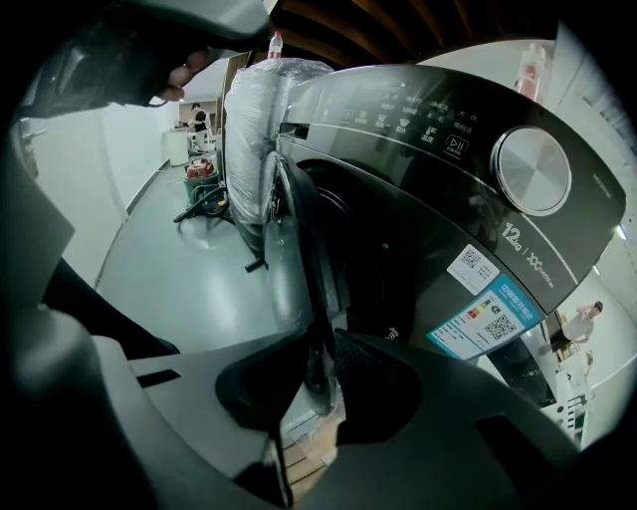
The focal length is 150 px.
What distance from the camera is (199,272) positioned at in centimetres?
81.1

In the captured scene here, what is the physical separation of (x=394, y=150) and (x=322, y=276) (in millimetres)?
143

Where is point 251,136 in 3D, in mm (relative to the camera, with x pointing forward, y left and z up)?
(539, 321, 543)

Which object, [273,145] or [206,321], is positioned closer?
[273,145]

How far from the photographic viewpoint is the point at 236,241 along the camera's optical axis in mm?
1026

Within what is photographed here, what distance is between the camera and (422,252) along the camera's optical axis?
0.136 m

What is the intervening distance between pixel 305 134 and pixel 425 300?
316 millimetres

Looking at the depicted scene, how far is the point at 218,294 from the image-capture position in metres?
0.757

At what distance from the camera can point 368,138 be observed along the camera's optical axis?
14.2 cm

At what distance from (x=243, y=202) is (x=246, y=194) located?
7.0 cm

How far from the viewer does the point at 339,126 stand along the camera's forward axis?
164 millimetres

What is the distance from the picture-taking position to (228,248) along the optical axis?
3.187 ft

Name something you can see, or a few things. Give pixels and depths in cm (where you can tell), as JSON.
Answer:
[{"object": "washing machine", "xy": [449, 228], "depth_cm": 10.9}, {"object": "door", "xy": [299, 238]}]

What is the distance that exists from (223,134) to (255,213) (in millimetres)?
985

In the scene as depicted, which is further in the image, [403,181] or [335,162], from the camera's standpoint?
[335,162]

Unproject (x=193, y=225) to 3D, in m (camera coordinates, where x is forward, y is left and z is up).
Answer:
(1.040, 1.095, 0.264)

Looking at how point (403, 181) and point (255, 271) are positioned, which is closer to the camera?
point (403, 181)

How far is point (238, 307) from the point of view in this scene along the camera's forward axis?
73.7cm
